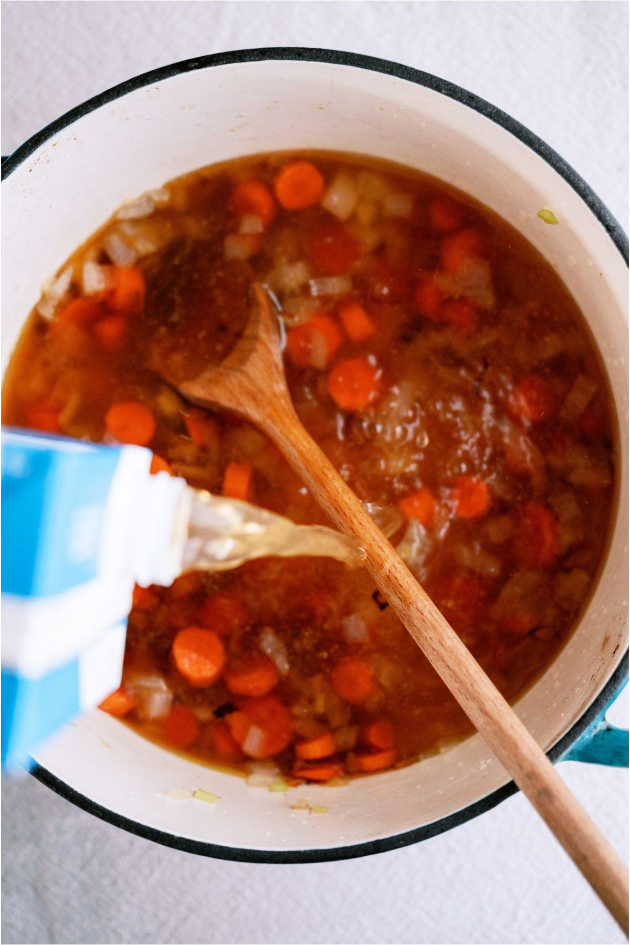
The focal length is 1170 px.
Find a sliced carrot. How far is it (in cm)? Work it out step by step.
Pixel: (261, 726)
Edge pixels: (226, 716), (292, 735)
Apparent size = sqrt((292 - 226)**2 + (735 - 716)**2) = 69 px
Real size ~ 2.5 cm
Depth = focal length * real size / apparent size = 1170 * 2.5 / 69 = 42.4 cm
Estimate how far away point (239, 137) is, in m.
0.419
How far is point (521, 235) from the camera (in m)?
0.416
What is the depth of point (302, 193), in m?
0.428
